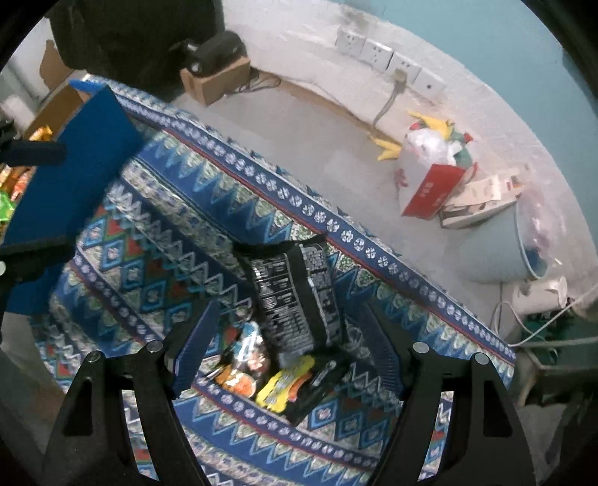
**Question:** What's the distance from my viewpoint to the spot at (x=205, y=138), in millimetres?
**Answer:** 227 millimetres

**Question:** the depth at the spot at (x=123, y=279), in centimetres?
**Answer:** 19.4 centimetres

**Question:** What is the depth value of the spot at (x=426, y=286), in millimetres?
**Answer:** 199 millimetres

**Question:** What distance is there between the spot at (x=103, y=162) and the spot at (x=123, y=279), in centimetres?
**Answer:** 14.4 centimetres

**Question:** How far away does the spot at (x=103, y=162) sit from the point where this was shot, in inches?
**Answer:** 7.7 inches

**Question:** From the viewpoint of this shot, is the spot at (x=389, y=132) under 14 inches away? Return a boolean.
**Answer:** False

